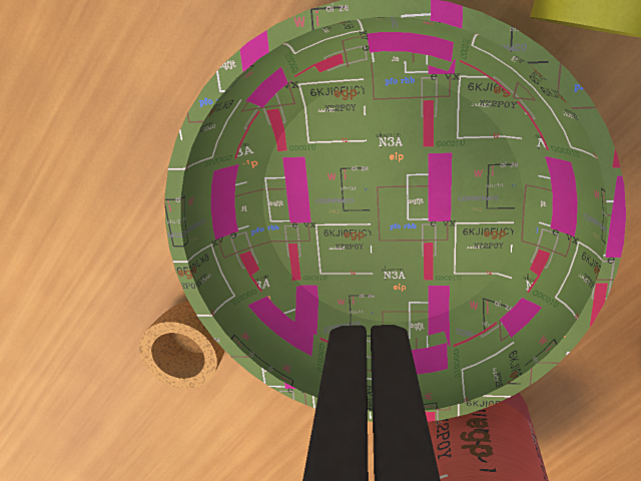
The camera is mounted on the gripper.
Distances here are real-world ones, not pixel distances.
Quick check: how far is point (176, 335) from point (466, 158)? ~13.8 cm
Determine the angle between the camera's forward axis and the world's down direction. ~25°
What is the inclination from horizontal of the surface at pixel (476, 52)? ~61°
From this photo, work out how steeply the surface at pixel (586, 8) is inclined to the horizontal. ~22°
